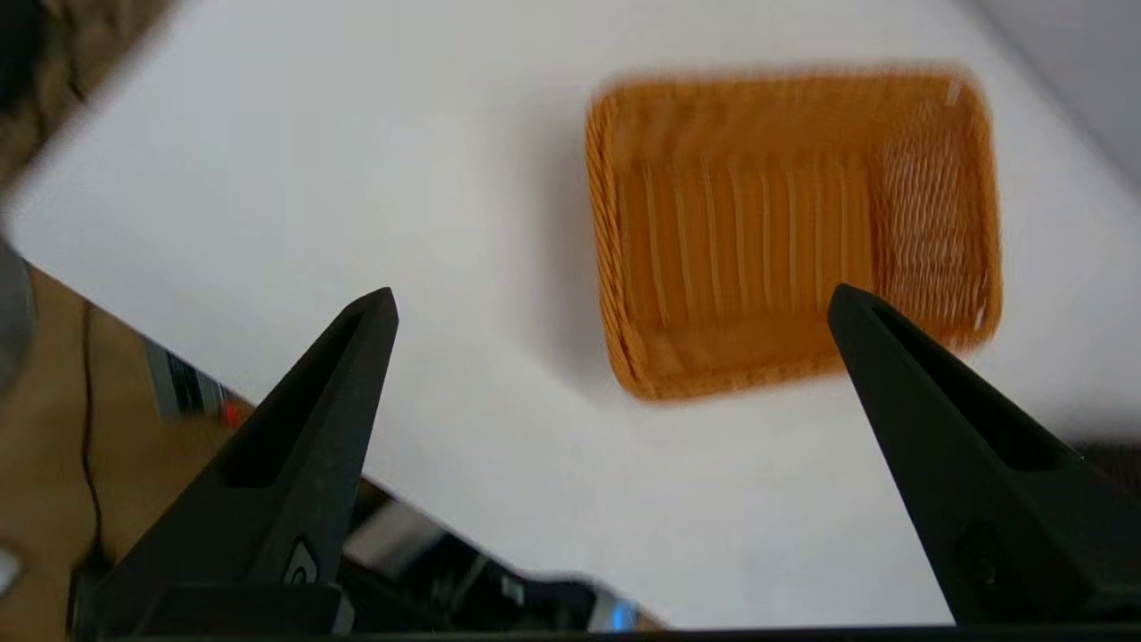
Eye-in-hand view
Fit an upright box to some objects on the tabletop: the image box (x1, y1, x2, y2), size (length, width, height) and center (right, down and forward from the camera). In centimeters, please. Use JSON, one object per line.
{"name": "brown plastic basket", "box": [587, 70, 1002, 399], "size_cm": [29.4, 19.0, 8.9], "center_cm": [14.8, -6.3, 40.9]}

